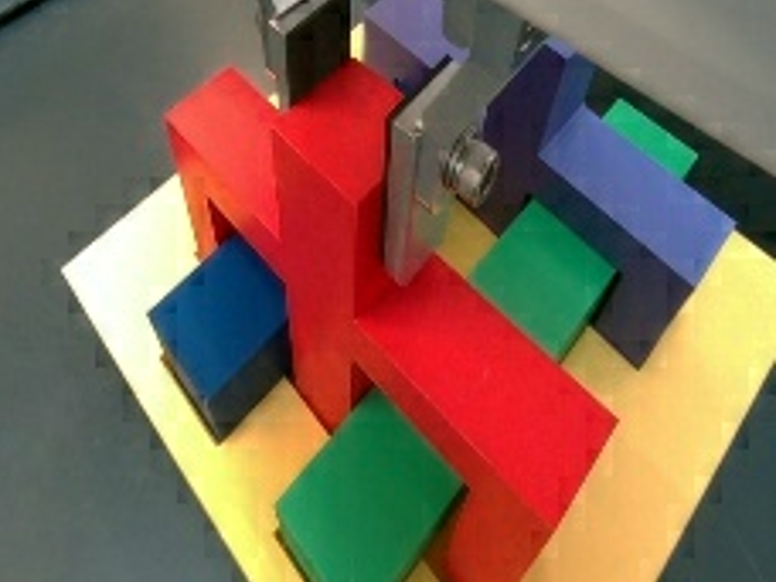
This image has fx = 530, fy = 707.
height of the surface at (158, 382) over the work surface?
2.1 inches

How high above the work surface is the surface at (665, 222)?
3.7 inches

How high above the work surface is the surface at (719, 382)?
2.2 inches

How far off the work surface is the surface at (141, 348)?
2.1 inches

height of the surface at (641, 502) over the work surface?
2.1 inches

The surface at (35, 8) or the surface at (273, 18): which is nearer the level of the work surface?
the surface at (35, 8)

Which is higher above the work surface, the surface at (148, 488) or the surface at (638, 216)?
the surface at (638, 216)

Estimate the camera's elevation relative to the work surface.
9.5 inches

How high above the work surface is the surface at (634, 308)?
2.9 inches

